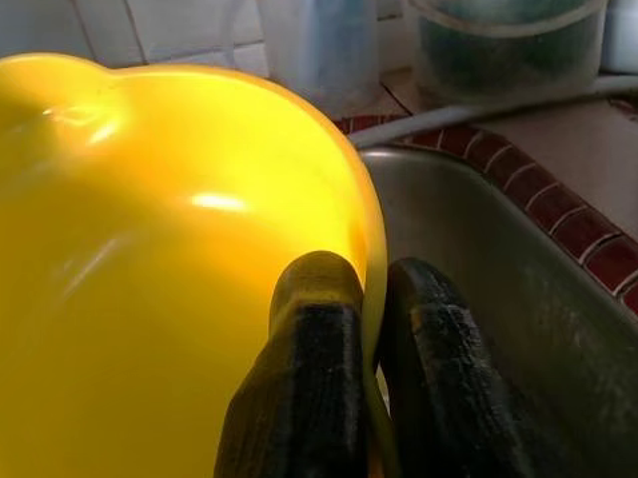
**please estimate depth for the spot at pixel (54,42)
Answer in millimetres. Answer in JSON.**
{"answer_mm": 330}

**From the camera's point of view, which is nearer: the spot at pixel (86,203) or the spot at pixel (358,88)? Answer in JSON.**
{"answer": "spot at pixel (86,203)"}

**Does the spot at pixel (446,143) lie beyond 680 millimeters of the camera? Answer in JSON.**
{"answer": false}

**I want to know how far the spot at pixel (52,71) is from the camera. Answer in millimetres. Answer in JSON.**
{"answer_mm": 143}

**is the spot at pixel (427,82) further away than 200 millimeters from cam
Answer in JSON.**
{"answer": true}

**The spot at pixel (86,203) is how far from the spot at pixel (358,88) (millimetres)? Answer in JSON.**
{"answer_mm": 196}

